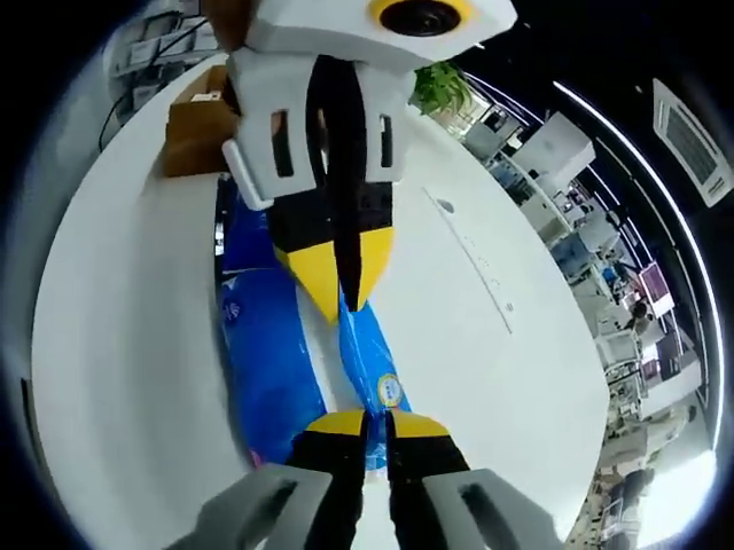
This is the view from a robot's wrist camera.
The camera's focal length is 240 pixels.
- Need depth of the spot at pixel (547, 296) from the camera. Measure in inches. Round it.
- ~19 inches.
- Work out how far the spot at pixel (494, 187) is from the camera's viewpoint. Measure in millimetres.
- ~750 millimetres.
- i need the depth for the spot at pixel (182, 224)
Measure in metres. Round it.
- ~0.16 metres.
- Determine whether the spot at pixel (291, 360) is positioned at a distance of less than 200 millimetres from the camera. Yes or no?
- Yes.
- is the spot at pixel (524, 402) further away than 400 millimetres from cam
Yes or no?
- No.
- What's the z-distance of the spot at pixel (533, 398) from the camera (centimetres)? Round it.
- ~27 centimetres.
